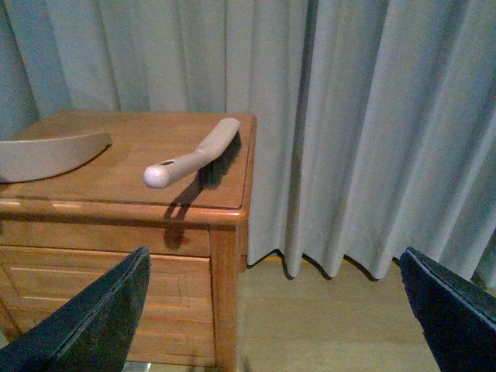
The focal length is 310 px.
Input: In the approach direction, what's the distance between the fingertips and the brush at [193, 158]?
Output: 25.8 cm
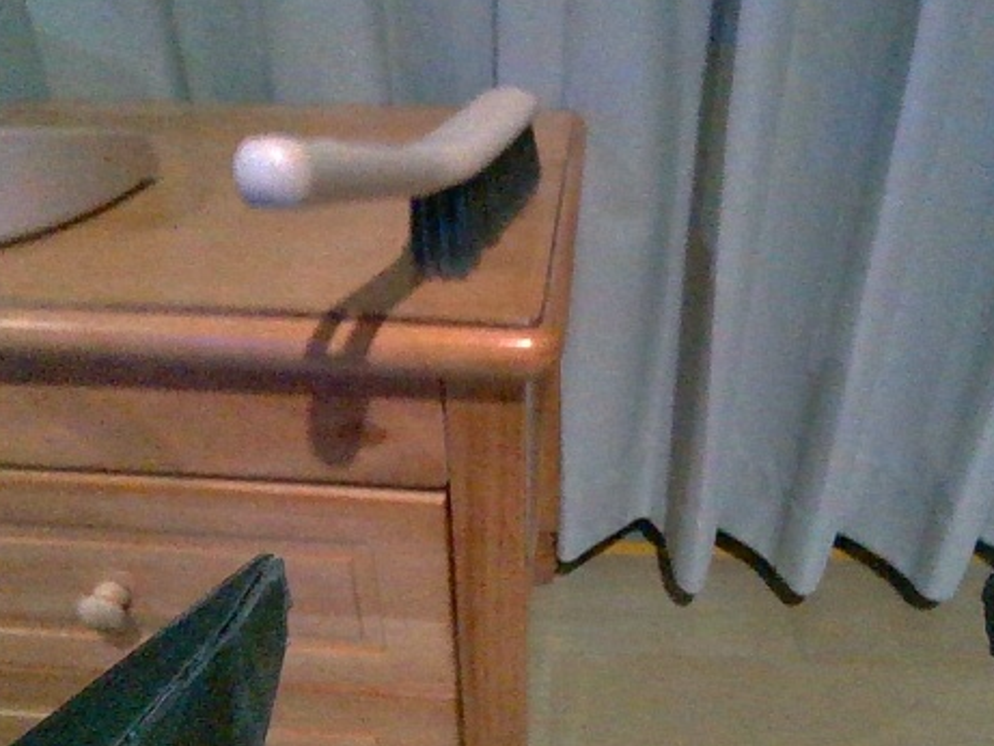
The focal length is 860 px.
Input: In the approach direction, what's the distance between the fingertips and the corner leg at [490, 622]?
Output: 26.6 cm
